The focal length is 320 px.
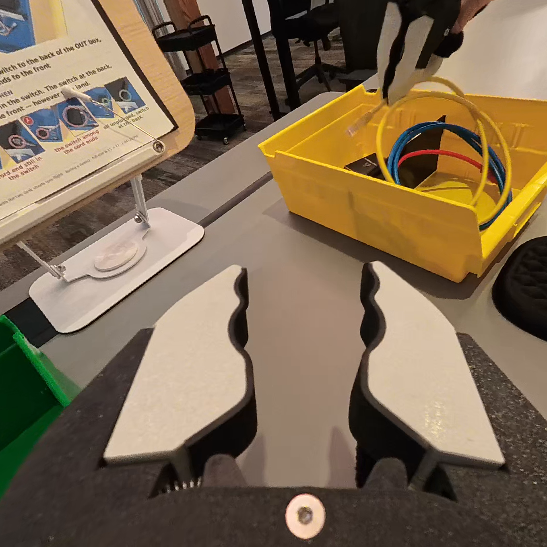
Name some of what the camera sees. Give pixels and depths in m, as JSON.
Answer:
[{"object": "stand", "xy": [28, 69], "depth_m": 0.342}, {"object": "grey bench", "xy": [300, 320], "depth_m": 0.339}]

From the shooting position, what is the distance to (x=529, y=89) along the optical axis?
0.637 meters

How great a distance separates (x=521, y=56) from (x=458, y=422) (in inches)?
42.23

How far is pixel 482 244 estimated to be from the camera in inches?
11.02

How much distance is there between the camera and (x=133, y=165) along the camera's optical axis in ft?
1.236

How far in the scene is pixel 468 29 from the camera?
1.018 m

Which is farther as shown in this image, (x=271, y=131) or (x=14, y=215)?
(x=271, y=131)

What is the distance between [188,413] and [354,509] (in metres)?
0.038

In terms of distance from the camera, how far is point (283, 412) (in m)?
0.274

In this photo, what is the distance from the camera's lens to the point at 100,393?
0.076 m

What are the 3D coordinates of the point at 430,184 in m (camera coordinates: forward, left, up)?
(0.443, -0.225, 0.126)

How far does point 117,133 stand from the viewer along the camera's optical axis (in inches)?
14.95

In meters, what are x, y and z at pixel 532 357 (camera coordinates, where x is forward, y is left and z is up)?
(0.243, -0.217, -0.070)

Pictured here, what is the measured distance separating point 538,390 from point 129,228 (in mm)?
570

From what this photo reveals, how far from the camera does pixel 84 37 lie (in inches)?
14.32

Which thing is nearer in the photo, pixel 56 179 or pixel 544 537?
pixel 544 537

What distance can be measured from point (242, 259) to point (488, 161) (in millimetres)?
330
